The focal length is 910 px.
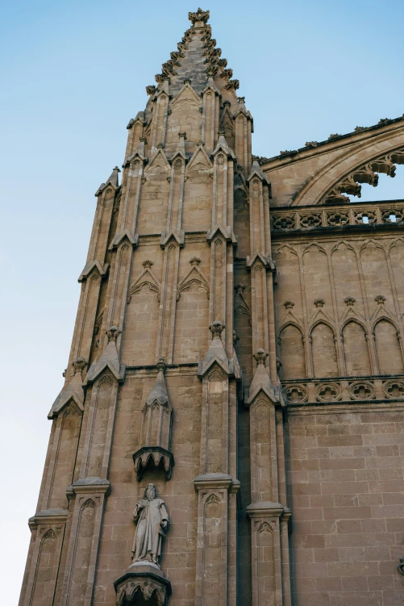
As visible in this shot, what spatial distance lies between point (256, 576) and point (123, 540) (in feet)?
7.28

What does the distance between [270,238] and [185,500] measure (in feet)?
25.5

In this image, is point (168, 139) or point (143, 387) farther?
point (168, 139)

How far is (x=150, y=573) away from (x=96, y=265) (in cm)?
828

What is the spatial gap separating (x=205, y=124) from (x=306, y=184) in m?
3.09

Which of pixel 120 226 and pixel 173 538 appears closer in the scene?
pixel 173 538

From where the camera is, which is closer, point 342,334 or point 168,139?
point 342,334

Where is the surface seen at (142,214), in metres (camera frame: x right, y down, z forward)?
(-1.38, -2.05, 21.04)

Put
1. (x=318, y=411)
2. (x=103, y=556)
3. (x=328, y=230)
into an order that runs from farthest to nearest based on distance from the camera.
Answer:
(x=328, y=230) → (x=318, y=411) → (x=103, y=556)

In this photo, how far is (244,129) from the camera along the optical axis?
2435 cm

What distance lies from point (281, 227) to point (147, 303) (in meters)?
4.88

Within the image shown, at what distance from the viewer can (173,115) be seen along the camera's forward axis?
24504 millimetres

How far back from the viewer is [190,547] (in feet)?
47.6

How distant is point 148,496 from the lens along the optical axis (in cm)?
1507

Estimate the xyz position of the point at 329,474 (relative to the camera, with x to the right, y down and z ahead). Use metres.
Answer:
(2.32, 3.11, 16.56)

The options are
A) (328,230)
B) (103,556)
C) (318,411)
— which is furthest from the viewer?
(328,230)

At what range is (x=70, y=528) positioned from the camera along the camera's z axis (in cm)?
1507

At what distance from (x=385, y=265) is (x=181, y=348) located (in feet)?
18.9

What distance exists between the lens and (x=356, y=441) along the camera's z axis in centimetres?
1697

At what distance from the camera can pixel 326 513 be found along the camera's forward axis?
52.5 feet

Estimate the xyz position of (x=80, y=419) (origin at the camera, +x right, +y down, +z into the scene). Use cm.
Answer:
(-230, 220, 1720)

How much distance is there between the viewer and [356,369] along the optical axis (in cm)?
1854

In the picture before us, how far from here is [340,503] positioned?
1614 centimetres
